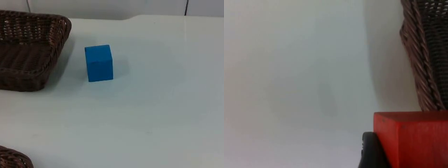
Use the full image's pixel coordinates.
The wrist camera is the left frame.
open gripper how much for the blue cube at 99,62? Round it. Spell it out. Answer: Two inches
